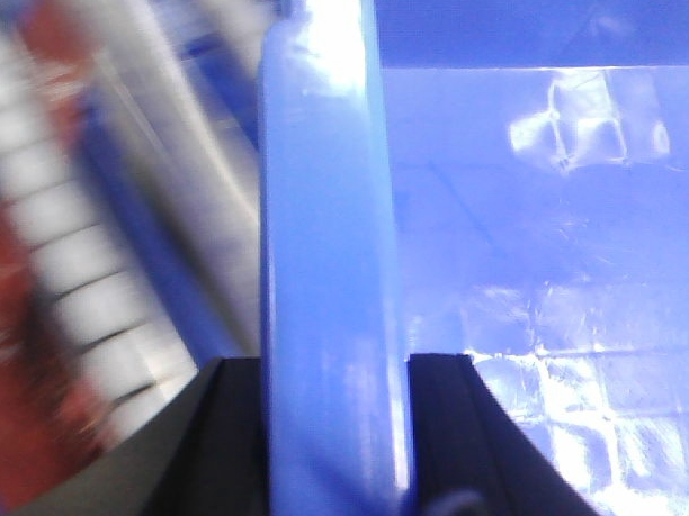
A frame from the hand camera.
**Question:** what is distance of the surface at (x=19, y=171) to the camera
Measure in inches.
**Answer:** 13.6 in.

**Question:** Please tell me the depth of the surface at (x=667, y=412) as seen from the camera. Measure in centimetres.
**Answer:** 26.7 cm.

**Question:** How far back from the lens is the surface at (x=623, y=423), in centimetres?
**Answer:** 26.3 cm.

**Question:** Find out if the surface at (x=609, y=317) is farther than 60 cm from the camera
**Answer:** No.

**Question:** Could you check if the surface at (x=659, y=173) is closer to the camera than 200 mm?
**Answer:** No.

